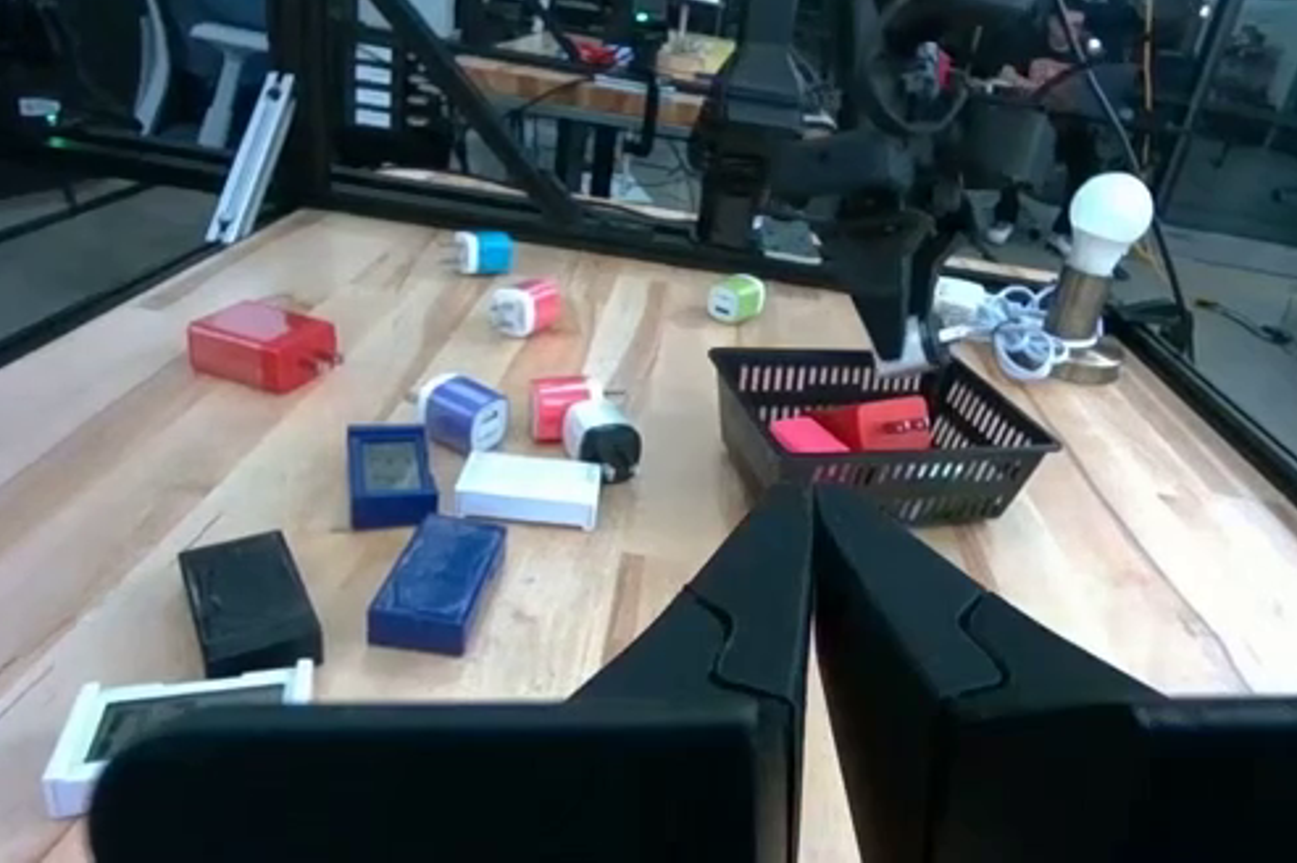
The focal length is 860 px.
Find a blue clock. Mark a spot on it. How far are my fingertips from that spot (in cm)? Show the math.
Where the fingertips would meet: pixel (831, 537), depth ≈ 10.9 cm
Blue clock: pixel (390, 480), depth ≈ 37.3 cm
Forward = object depth - fingertip depth = 37.3 - 10.9 = 26.4 cm
Right of the fingertips ≈ -16.6 cm
Down from the fingertips ≈ 2.0 cm
Straight-line distance = sqrt(forward^2 + right^2 + down^2) = sqrt(26.4^2 + (-16.6)^2 + 2.0^2) = 31.2 cm
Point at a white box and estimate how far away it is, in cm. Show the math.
Pixel: (514, 485)
Edge pixels: (459, 482), (598, 497)
Size in the image = sqrt((598 - 459)^2 + (497 - 482)^2) = 140 px
Real size ≈ 6.0 cm
Distance from the camera = focal length * real size / size in the image = 860 * 6.0 / 140 = 36.9 cm
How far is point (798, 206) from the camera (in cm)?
40.5
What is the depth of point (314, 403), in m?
0.44
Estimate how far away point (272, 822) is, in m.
0.04
